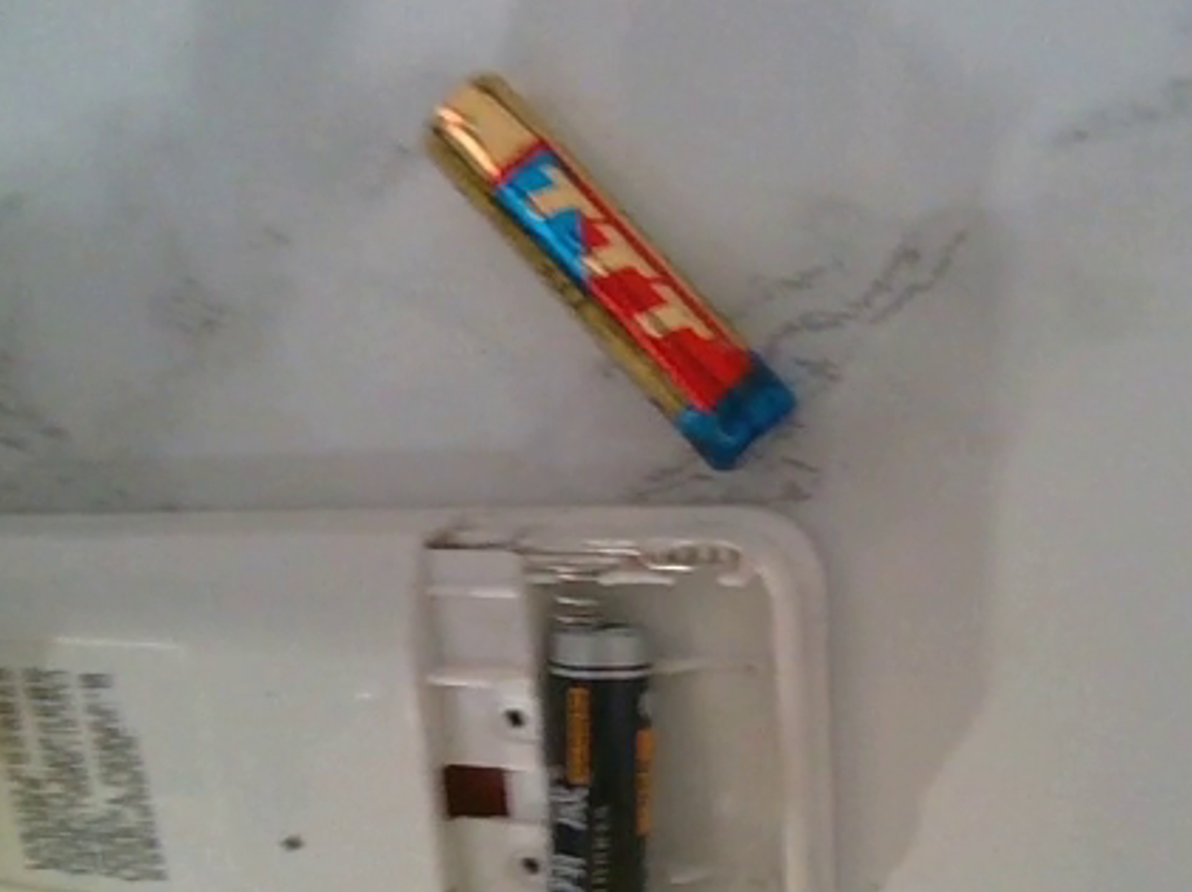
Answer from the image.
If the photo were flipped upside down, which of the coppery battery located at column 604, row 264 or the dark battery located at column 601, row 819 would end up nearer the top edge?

The dark battery

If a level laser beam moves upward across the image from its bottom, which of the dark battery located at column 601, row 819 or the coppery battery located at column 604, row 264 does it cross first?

The dark battery

